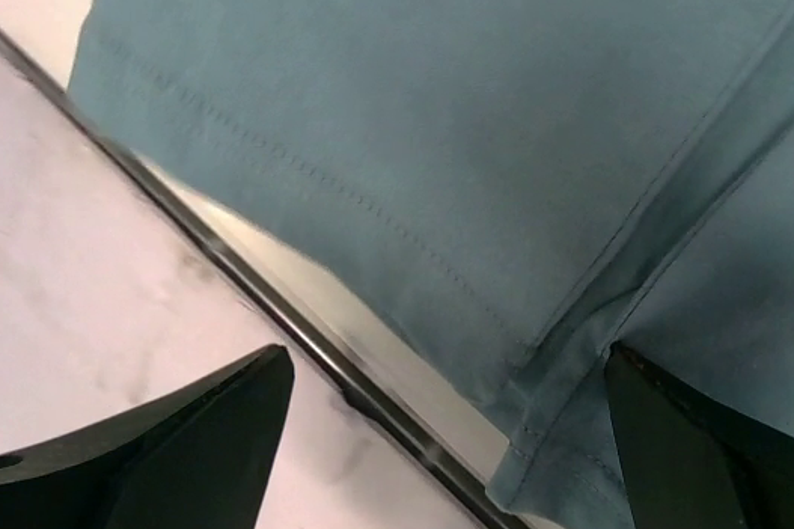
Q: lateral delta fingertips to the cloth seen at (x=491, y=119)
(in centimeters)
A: Right by 1.0 centimeters.
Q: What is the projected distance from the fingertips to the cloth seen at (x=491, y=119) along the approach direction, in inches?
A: 1.3 inches.
